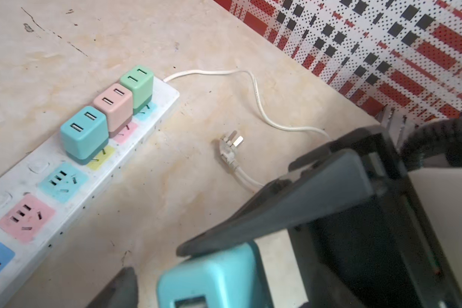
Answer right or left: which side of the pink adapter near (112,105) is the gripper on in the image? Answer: right
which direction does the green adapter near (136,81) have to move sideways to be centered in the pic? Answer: right
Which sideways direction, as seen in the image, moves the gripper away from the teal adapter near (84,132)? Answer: right
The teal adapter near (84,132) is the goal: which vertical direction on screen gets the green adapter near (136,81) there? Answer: down
